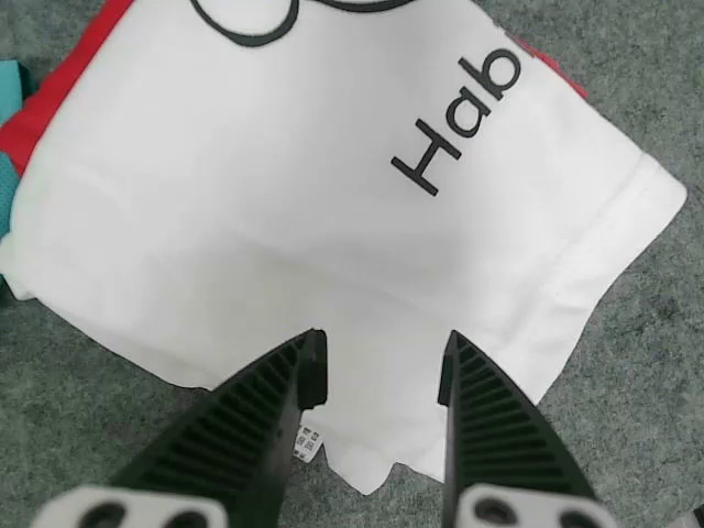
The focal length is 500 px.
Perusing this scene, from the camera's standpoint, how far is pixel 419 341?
160mm

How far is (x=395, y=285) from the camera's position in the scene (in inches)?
6.24

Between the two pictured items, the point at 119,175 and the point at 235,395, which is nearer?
the point at 235,395

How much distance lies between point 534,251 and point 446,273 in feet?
0.099

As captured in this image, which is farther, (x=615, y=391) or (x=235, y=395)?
(x=615, y=391)

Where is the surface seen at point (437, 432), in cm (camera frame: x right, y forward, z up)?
(2.9, 16.2, -5.6)

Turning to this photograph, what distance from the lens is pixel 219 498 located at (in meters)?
0.079

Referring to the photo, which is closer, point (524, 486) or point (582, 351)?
point (524, 486)

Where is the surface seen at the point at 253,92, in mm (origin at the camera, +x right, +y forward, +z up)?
(-27, 146, 48)

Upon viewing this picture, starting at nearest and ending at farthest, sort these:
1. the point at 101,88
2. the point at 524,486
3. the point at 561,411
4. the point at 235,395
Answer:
the point at 524,486
the point at 235,395
the point at 101,88
the point at 561,411

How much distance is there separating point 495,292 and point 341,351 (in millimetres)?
54

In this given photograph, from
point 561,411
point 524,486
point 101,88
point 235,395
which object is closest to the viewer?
point 524,486

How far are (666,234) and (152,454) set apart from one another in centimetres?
25.9

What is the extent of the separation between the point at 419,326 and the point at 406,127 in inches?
2.50

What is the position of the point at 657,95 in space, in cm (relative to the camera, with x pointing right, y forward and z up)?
(15.7, 25.4, 8.3)

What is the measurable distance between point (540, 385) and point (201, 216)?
4.69 inches

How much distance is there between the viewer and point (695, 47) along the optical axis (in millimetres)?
260

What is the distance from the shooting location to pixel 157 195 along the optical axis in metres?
0.141

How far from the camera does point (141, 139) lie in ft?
0.455

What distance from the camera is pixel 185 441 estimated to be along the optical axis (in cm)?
8.9

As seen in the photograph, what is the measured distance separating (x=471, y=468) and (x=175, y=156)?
0.110 m

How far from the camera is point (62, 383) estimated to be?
193mm

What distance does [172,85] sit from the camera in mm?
140
